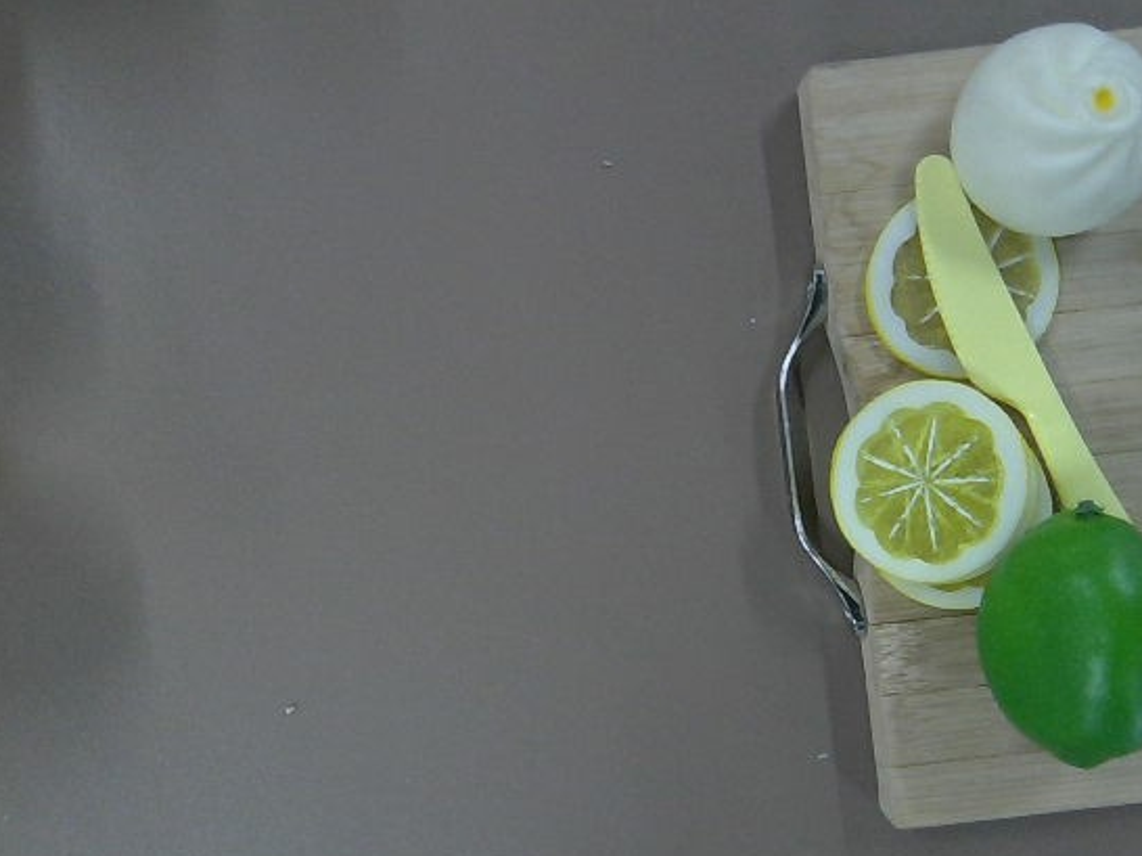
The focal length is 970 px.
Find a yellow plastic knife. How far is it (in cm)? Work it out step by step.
Position in the image: (988, 331)
Opposite edges: (964, 369), (1029, 336)
Span in pixels = √((1029 − 964)² + (369 − 336)²) = 73 px
Physical span ≈ 2.2 cm
Depth = focal length × physical span / span in pixels = 970 × 2.2 / 73 = 29.2 cm
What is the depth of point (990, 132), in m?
0.270
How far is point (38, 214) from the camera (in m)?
0.319
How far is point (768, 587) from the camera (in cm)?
31.2
